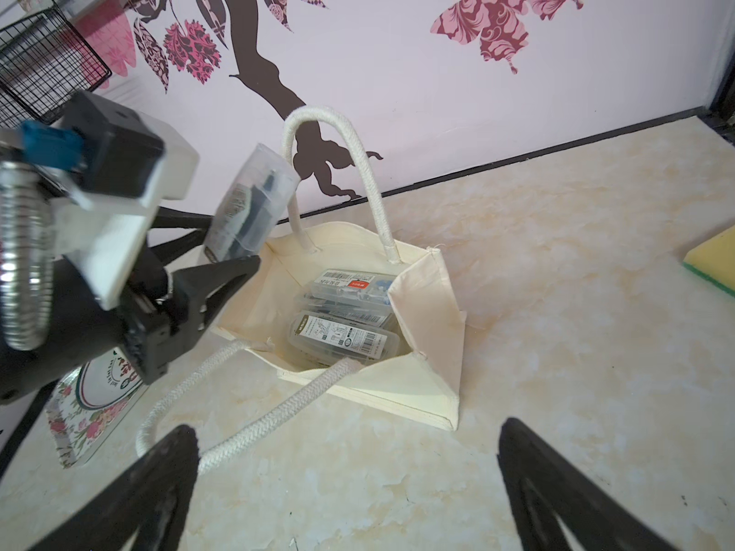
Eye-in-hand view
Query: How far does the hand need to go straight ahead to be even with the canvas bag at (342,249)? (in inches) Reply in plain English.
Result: The forward distance from the fingertips along the tool axis to the canvas bag at (342,249) is 10.4 in.
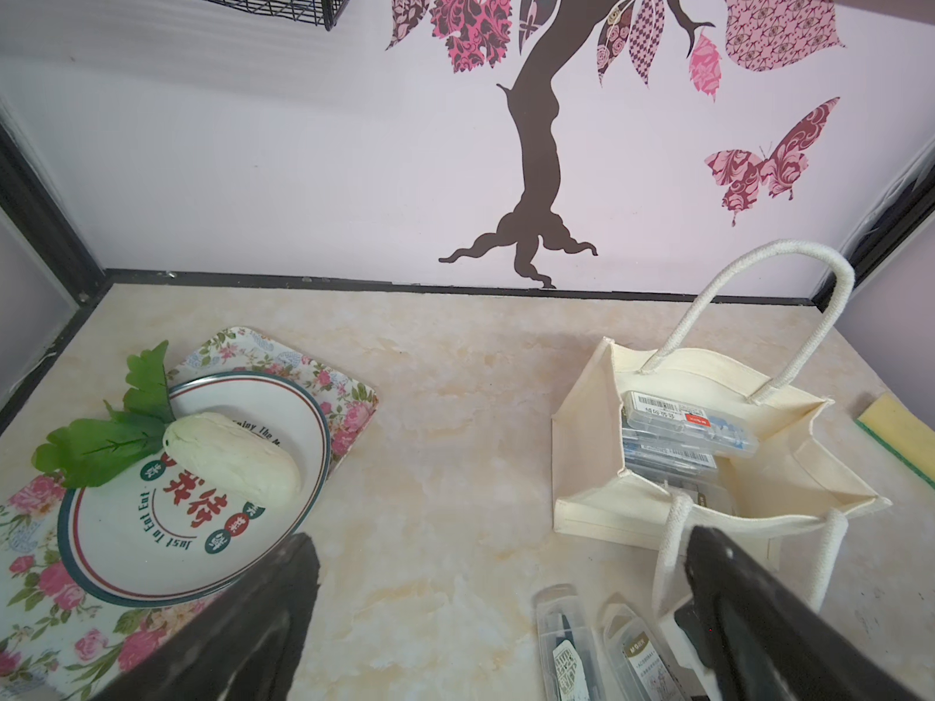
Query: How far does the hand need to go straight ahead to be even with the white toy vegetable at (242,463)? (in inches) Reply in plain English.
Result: The forward distance from the fingertips along the tool axis to the white toy vegetable at (242,463) is 7.3 in.
